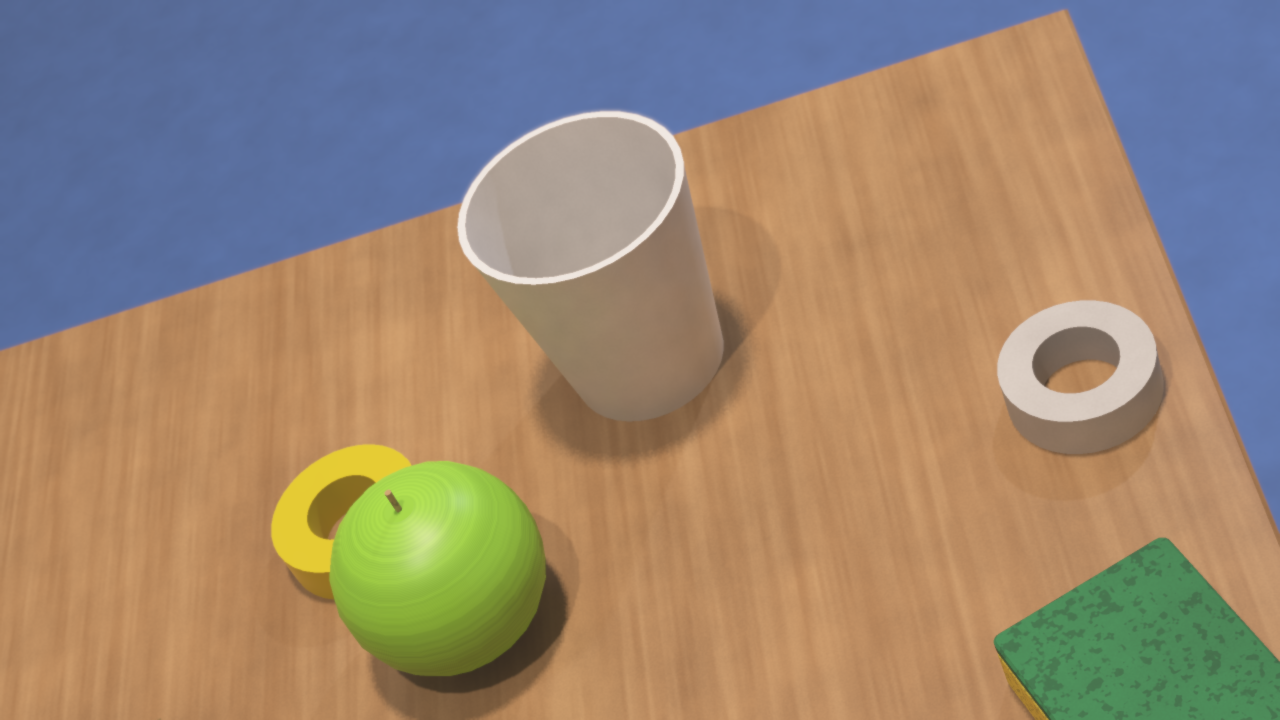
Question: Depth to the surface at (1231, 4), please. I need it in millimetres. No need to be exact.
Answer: around 2182 millimetres

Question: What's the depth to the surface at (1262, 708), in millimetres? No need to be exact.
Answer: around 636 millimetres

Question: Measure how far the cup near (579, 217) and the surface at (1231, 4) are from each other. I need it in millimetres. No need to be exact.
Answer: around 1521 millimetres

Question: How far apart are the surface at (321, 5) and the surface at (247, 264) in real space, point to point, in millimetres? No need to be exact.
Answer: around 471 millimetres

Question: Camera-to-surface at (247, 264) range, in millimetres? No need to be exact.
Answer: around 2425 millimetres

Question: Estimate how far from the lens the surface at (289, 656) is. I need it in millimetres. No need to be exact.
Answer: around 812 millimetres

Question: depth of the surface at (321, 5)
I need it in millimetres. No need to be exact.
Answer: around 2733 millimetres

